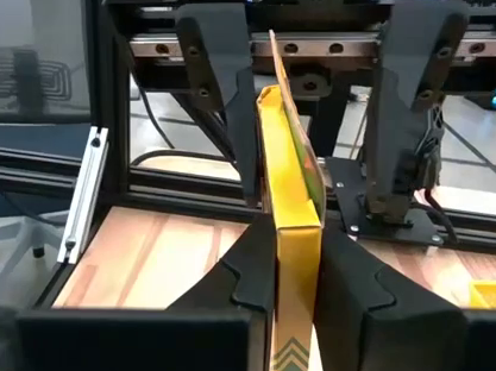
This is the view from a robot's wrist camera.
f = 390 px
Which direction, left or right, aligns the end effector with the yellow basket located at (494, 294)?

right

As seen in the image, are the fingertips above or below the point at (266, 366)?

above

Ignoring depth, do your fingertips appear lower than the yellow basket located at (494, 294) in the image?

no

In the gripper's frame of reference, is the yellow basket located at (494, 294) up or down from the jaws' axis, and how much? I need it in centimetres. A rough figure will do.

20 down

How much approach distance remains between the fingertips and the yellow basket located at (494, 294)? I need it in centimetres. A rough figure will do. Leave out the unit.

21

